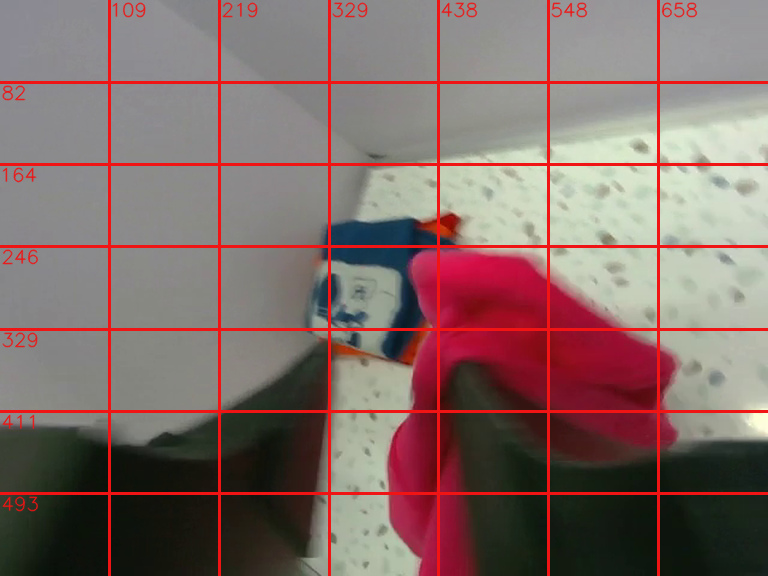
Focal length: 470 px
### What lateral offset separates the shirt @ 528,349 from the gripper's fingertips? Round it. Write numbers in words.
four centimetres right

